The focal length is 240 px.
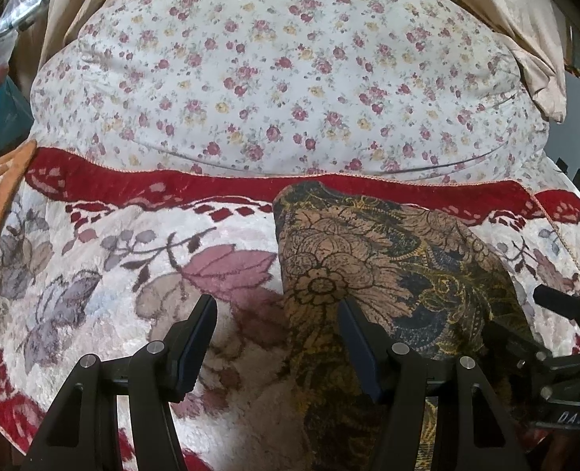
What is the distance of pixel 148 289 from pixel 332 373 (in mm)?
182

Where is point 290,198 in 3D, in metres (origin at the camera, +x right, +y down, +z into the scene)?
(0.001, -0.036, 0.237)

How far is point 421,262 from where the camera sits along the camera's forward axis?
7.65 inches

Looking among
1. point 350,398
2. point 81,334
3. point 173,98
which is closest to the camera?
point 350,398

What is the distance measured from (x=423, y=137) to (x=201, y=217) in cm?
44.9

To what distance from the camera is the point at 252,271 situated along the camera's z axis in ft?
0.763

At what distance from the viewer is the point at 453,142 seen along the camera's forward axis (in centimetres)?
42.8

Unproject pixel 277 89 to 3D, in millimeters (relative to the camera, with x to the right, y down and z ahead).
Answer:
(-20, -267, 392)

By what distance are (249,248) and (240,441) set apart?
18.8 centimetres

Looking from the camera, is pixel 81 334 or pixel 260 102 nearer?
pixel 81 334

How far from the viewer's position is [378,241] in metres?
0.208

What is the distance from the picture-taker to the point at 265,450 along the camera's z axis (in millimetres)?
114

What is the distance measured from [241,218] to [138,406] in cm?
27.0

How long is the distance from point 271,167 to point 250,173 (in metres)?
0.040

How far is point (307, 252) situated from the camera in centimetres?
17.7

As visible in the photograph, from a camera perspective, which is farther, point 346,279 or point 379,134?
point 379,134

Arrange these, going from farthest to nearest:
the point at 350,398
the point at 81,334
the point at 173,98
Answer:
the point at 173,98, the point at 81,334, the point at 350,398

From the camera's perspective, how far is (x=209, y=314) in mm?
103

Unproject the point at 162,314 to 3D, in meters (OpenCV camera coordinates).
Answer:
(-0.111, 0.068, 0.184)

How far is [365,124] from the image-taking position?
413mm

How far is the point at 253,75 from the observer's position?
15.04 inches

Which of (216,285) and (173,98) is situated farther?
(173,98)

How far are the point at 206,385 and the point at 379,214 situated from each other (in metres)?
0.217
